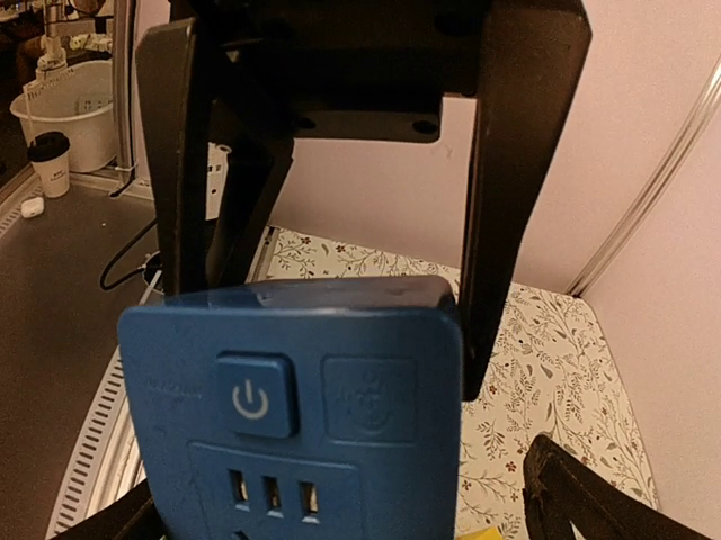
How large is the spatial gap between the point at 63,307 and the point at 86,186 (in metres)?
0.31

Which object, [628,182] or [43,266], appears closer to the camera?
[43,266]

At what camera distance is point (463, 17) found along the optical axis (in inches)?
2.57

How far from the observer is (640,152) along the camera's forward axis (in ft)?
1.94

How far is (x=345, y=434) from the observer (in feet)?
0.17

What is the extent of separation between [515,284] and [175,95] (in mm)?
780

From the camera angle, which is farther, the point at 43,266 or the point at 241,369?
the point at 43,266

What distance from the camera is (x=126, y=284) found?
1.633ft

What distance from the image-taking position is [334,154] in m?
0.65

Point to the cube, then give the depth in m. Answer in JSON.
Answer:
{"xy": [294, 417], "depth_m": 0.052}

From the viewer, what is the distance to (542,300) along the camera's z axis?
0.74 meters

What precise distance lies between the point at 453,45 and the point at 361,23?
2.1cm

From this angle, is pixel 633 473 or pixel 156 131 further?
pixel 633 473

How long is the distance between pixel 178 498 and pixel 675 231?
0.83 meters

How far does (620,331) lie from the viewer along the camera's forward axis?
675 millimetres

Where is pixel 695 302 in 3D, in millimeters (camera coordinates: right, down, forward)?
(588, 60, 499)

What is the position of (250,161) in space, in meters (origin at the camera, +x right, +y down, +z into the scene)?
(-0.035, -0.034, 0.115)

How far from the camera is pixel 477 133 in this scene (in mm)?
63
